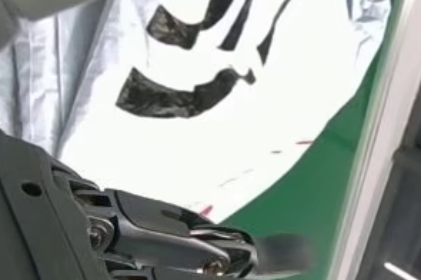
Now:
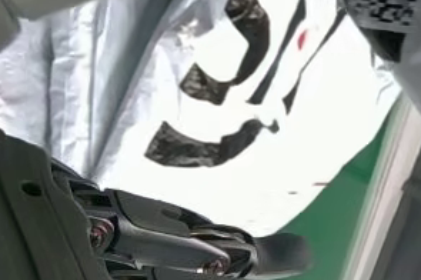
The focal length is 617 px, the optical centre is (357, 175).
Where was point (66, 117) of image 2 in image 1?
[33, 70]
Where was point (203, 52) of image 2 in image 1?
out of view
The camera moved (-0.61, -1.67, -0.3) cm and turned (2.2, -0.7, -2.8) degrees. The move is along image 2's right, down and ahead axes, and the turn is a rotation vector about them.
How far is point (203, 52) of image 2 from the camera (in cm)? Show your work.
Match in image 1: out of view, so can't triangulate
Estimated depth ~ 25.2 cm
